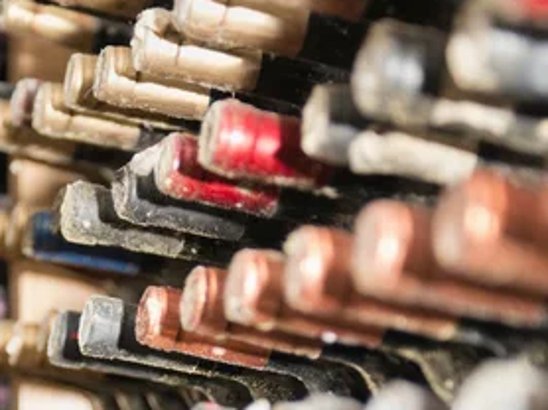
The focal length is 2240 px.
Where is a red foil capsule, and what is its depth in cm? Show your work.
Location: (259, 146)
Opposite edges: (204, 123), (330, 176)
Apparent size = sqrt((330 - 204)**2 + (176 - 123)**2) = 137 px
Actual size ~ 5.0 cm
Distance from the camera = focal length * actual size / apparent size = 2240 * 5.0 / 137 = 81.8 cm
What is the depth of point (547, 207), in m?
0.710
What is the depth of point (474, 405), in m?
0.717
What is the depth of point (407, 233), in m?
0.734
